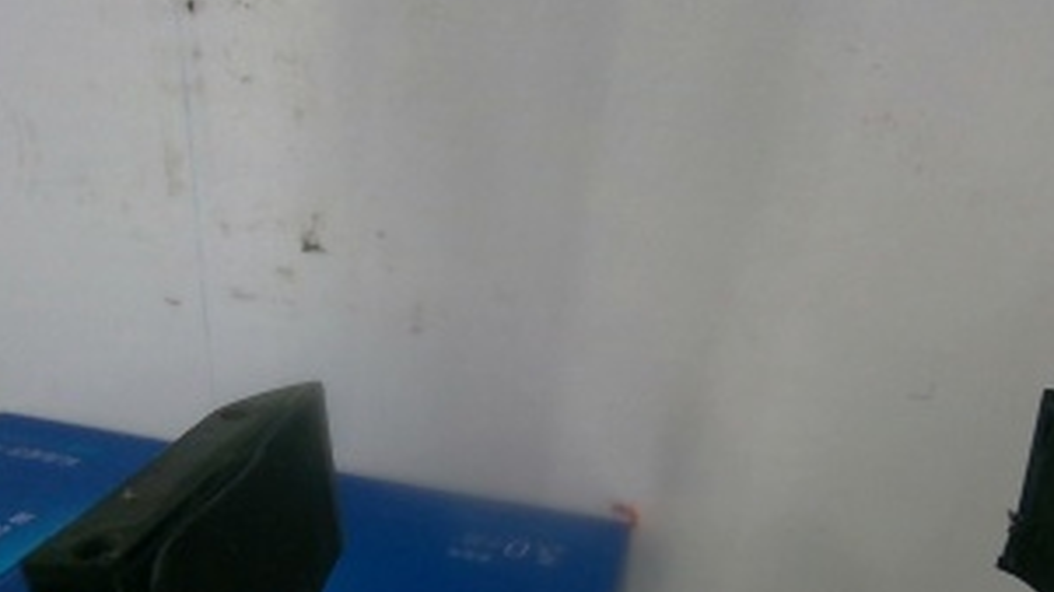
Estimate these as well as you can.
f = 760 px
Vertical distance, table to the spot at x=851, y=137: 0.0 cm
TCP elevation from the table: 12.5 cm
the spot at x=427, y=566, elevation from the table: 4.5 cm
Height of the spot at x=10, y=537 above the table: 7.1 cm
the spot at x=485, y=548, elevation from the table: 3.3 cm
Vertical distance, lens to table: 22.9 cm
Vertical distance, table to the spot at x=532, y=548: 2.9 cm
